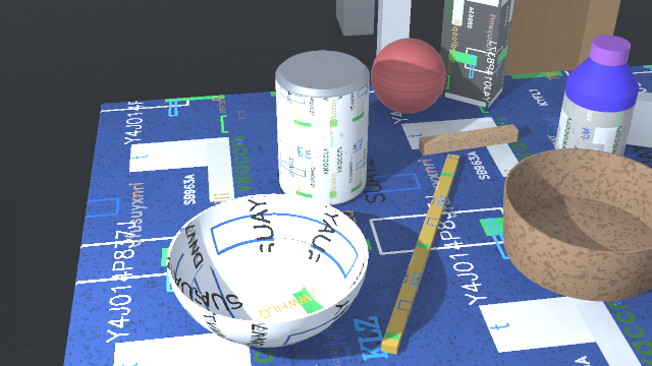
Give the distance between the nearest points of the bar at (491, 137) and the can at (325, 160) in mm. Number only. 63
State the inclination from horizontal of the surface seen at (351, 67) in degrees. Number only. 0
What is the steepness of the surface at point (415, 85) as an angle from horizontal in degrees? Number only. 77
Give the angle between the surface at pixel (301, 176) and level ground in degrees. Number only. 90
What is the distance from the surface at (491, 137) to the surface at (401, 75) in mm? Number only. 100
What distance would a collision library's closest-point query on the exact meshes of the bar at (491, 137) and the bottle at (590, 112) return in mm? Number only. 37
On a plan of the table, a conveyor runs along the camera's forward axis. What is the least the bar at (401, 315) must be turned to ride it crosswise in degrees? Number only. 73
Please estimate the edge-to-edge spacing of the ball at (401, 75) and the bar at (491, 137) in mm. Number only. 41
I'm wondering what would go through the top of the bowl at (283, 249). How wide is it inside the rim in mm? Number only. 130
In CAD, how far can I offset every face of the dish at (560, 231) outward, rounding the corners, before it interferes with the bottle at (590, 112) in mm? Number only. 26
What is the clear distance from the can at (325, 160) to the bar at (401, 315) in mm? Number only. 58
